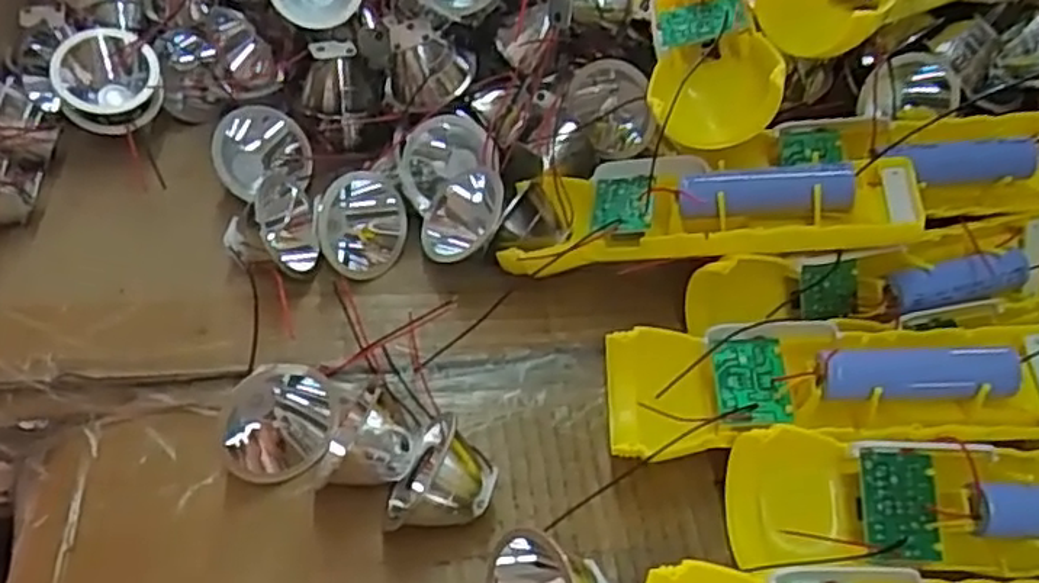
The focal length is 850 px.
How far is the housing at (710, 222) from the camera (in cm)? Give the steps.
Endpoints: (496, 251), (924, 214)
Physical size ≈ 16.5 cm
Size in pixels = √((924 − 496)² + (251 − 214)²) = 430 px
Depth = focal length × physical size ÷ size in pixels = 850 × 16.5 ÷ 430 = 32.6 cm
